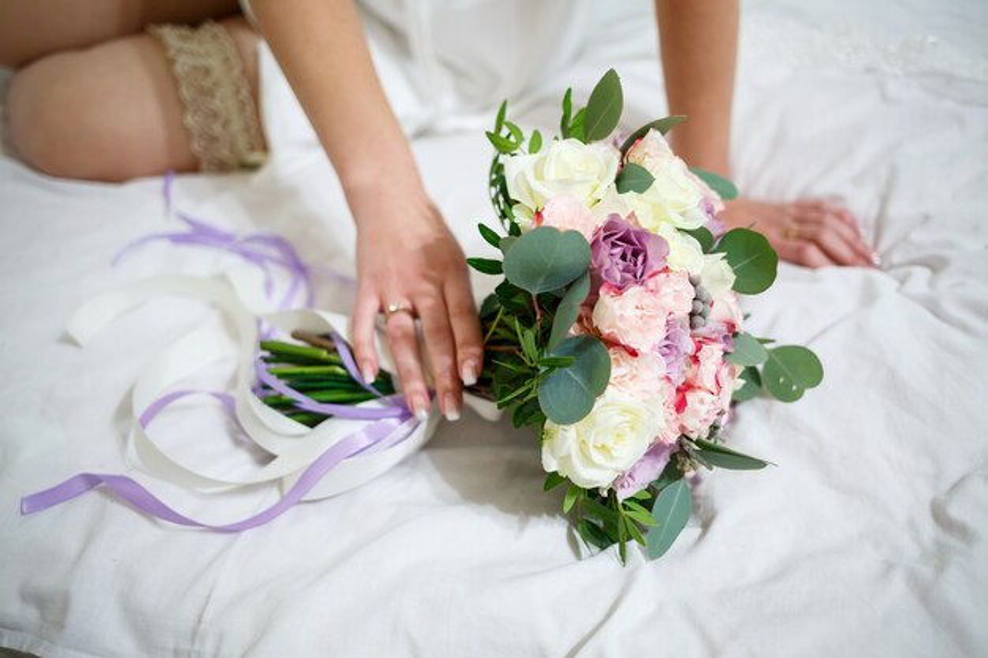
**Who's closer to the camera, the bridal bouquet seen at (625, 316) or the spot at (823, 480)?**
the bridal bouquet seen at (625, 316)

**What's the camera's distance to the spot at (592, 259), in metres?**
The camera is 0.641 metres from the spot at (592, 259).

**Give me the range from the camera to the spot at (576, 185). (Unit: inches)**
The spot at (576, 185) sits about 25.6 inches away.

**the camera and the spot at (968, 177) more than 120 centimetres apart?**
no

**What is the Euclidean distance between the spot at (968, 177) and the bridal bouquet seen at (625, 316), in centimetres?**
It comes to 50.3 centimetres.

